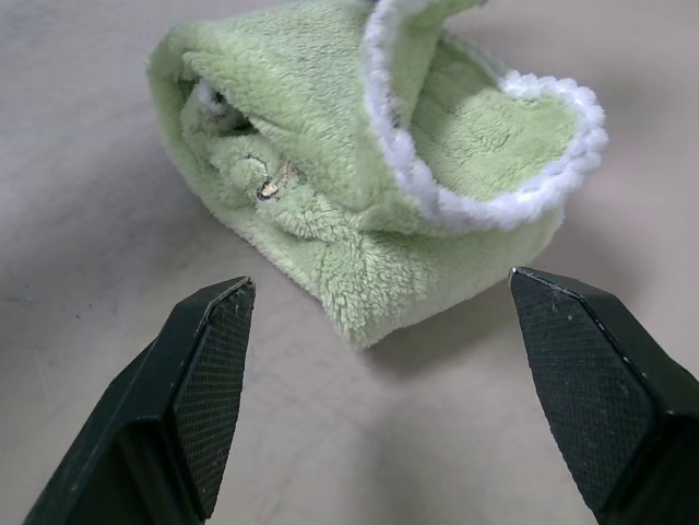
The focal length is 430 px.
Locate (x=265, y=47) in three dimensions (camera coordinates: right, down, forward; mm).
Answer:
(-25, -70, 140)

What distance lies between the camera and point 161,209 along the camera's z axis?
195 millimetres

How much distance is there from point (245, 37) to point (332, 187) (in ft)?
0.206

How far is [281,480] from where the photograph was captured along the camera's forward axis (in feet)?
0.426

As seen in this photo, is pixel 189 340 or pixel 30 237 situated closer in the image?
pixel 189 340

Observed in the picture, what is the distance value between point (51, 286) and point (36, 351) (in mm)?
29

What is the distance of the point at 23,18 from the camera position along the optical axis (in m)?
0.304

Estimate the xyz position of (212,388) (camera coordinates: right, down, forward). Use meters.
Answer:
(-0.022, 0.021, 0.072)

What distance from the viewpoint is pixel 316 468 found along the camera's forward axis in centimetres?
13.2

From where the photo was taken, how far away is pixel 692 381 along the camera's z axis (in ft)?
0.200

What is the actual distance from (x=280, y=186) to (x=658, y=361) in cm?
11.2

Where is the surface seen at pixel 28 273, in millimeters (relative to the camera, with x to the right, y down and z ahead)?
(-129, 5, 175)

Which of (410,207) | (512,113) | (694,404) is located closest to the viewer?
(694,404)

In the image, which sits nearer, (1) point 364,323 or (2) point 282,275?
(1) point 364,323

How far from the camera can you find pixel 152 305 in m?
0.165

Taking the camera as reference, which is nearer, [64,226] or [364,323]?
[364,323]

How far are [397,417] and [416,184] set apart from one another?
8.1cm

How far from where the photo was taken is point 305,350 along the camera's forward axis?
0.155 meters

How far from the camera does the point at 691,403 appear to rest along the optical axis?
0.057 metres

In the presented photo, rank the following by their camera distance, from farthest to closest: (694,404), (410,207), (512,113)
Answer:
(512,113), (410,207), (694,404)

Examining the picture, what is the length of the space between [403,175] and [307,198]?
0.044m

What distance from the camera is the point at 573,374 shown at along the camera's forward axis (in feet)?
0.246
